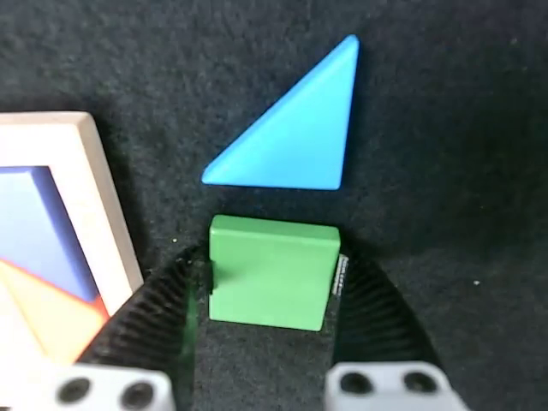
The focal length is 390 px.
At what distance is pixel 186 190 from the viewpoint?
0.10 m

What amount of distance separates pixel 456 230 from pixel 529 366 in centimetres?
7.1

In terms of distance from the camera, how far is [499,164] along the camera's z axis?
0.10 m

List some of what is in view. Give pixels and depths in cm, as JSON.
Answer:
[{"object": "light blue triangle", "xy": [294, 145], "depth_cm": 9.3}, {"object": "green square", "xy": [271, 271], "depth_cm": 11.3}]

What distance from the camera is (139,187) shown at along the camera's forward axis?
0.11 m

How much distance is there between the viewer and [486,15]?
7.7 cm

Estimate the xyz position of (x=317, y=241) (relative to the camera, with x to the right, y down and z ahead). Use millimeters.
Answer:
(13, 12, 107)

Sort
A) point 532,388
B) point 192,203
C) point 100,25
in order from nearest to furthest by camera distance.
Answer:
point 100,25, point 192,203, point 532,388

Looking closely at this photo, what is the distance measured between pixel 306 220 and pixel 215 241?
0.086 feet

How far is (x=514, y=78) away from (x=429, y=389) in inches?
2.64

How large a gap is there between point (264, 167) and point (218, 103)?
0.75 inches

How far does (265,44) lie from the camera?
8.2 cm

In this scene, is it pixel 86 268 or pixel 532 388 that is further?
pixel 532 388

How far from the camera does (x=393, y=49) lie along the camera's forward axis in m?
0.08

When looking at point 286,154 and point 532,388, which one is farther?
point 532,388

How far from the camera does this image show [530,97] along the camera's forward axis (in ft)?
0.28

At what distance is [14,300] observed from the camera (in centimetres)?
12.7

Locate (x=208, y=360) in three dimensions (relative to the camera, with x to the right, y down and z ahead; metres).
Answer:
(-0.023, 0.062, 0.149)
